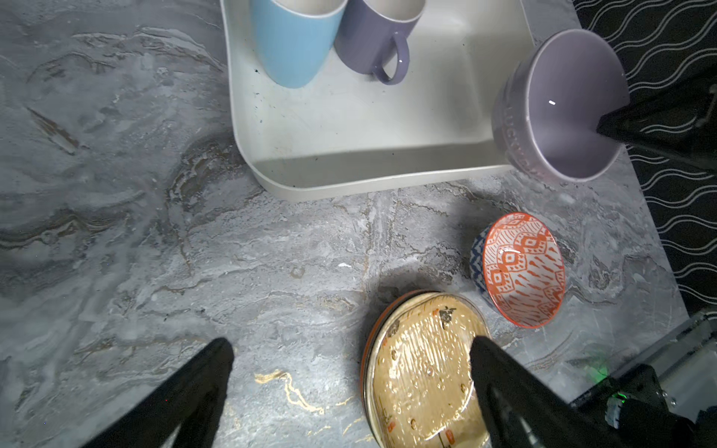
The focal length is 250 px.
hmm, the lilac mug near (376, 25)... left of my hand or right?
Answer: right
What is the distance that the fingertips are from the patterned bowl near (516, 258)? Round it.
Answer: 32 centimetres
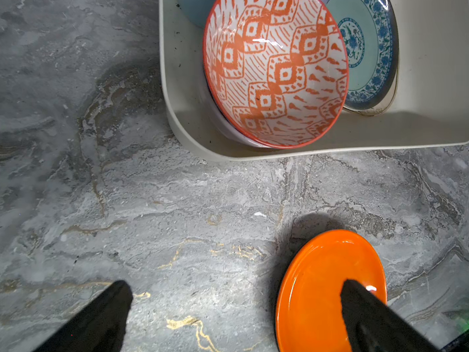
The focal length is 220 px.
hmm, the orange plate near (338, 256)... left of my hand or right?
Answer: right
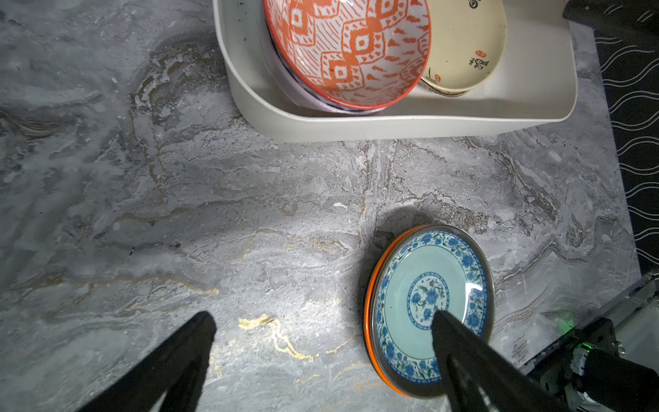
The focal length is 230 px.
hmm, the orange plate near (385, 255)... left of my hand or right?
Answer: right
